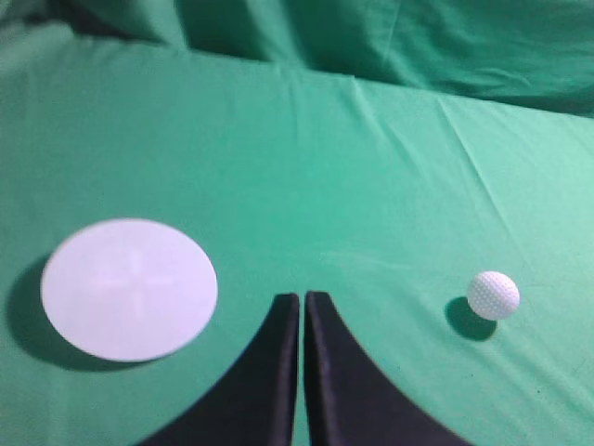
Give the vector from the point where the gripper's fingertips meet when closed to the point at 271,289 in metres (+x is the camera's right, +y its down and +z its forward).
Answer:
(-0.023, 0.034, 0.246)

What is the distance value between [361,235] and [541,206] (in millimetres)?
247

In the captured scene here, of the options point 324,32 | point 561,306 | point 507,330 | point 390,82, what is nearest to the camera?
point 507,330

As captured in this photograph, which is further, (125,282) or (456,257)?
(456,257)

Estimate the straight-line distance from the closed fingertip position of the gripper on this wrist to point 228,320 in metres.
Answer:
0.23

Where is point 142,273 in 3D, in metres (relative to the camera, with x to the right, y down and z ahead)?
(-0.116, 0.050, 0.343)

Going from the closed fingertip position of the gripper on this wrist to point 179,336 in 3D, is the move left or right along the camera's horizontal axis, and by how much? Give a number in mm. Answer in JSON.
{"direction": "left", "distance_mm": 83}

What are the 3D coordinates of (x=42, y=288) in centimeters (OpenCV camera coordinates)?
(-17.1, 5.4, 30.8)

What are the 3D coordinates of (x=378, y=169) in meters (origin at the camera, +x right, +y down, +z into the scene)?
(0.093, -0.043, 0.521)

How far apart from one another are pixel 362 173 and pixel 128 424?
337 mm

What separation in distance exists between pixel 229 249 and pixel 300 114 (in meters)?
0.25

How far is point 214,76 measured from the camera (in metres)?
0.59

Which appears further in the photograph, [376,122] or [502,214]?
[376,122]

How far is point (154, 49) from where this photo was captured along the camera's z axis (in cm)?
61.0

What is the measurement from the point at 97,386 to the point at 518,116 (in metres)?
0.67

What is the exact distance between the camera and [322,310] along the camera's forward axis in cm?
10.4

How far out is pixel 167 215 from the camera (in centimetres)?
40.0

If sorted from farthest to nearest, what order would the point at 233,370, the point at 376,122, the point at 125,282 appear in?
1. the point at 376,122
2. the point at 125,282
3. the point at 233,370

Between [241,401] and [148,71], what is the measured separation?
0.56 meters

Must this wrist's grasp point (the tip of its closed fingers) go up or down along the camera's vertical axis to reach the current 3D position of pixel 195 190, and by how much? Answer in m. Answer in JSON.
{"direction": "up", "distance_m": 0.047}

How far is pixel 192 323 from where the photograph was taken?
32.6 centimetres

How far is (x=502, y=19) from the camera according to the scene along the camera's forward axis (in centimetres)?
68.9

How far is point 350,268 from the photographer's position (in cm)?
40.1

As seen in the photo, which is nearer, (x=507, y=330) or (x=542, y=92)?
(x=507, y=330)

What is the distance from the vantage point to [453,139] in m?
0.61

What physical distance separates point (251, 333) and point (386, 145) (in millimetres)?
318

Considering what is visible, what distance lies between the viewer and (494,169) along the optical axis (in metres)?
0.57
